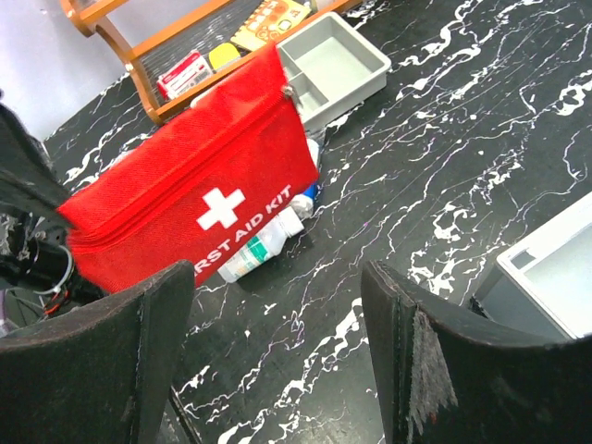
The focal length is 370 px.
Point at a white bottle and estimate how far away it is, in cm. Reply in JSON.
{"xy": [265, 244], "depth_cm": 37.0}
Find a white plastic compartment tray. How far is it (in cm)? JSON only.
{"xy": [548, 272], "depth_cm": 32.4}
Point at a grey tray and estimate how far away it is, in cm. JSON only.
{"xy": [334, 68], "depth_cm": 49.7}
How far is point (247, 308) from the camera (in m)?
0.39
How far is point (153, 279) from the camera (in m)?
0.12
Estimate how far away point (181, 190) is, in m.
0.22
